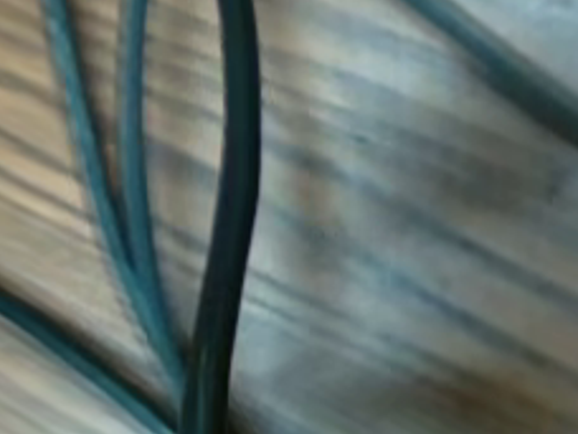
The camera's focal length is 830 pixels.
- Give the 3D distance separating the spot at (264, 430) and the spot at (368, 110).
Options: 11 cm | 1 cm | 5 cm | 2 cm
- 5 cm
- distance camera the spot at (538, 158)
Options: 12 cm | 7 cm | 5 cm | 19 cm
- 12 cm
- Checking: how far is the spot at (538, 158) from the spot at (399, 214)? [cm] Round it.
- 2 cm
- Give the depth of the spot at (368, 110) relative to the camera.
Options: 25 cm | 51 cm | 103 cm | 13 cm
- 13 cm
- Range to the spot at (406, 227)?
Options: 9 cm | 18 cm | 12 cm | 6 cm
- 12 cm
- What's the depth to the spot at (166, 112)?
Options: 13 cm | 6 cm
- 13 cm
